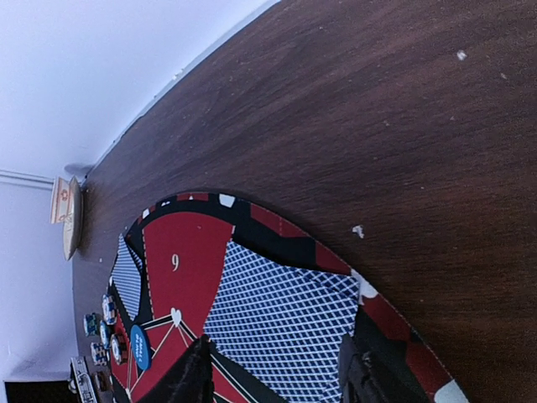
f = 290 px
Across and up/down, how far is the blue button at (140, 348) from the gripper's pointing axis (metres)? Move 0.134 metres to the left and 0.144 metres down.
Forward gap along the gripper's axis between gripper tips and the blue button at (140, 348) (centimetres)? 9.5 centimetres more.
